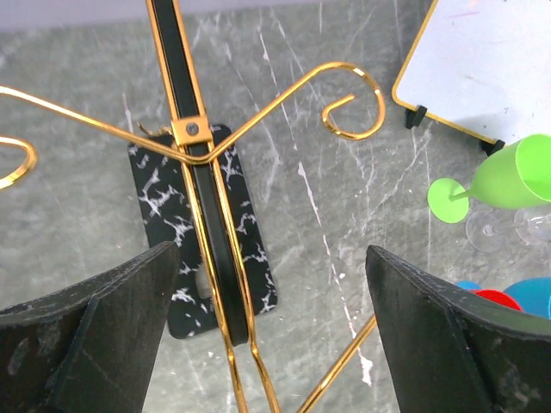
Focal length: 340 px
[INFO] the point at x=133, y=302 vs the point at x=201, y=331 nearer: The point at x=133, y=302
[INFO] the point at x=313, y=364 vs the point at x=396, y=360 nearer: The point at x=396, y=360
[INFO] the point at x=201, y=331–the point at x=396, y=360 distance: 34 cm
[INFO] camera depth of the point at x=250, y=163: 49 cm
